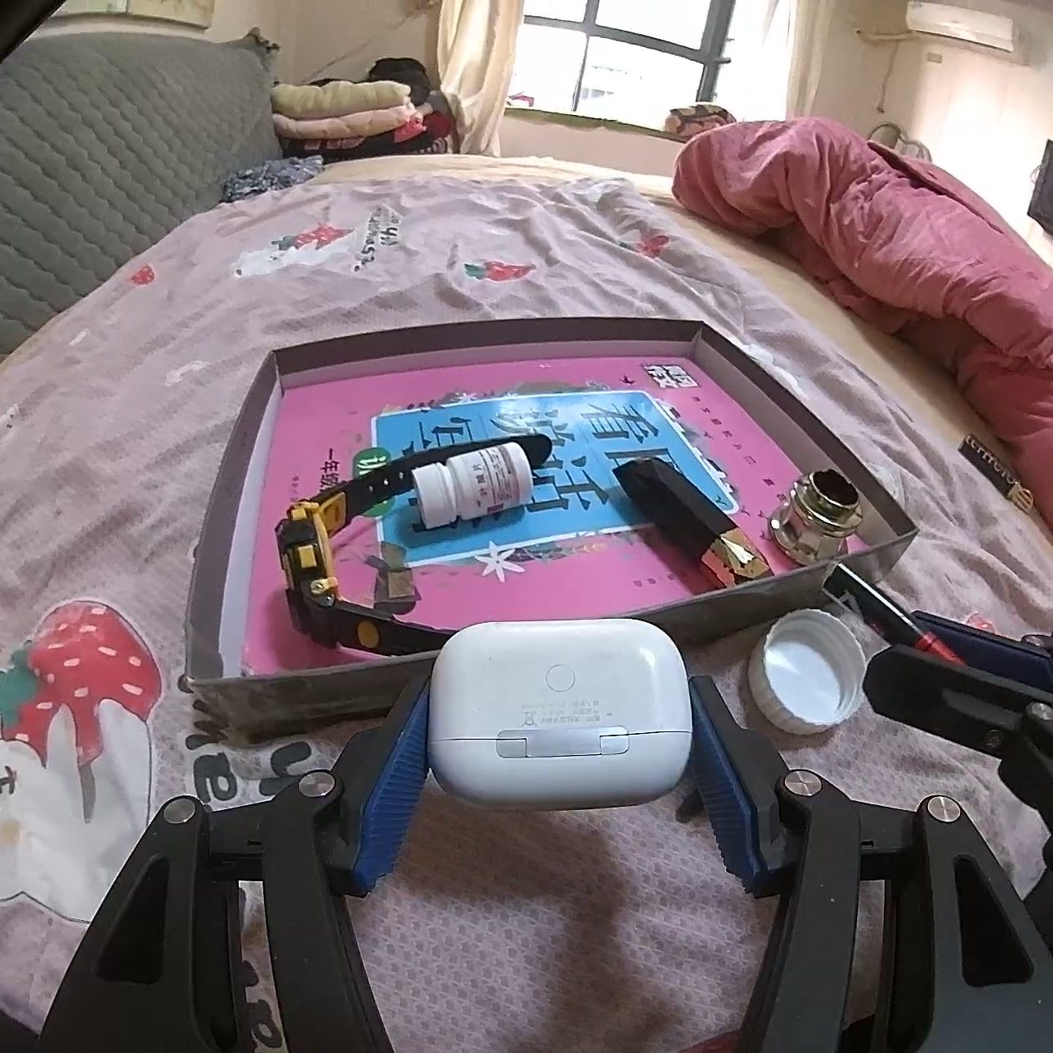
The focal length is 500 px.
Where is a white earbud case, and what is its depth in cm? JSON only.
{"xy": [558, 714], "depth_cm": 10.0}
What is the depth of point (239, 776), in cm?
12.7
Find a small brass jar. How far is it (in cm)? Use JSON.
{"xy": [816, 519], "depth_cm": 20.3}
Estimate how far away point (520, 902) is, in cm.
12.3
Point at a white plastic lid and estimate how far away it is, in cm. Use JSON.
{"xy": [803, 673], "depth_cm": 18.7}
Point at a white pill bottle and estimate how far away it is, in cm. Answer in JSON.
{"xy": [473, 487], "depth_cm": 19.4}
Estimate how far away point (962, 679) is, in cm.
8.8
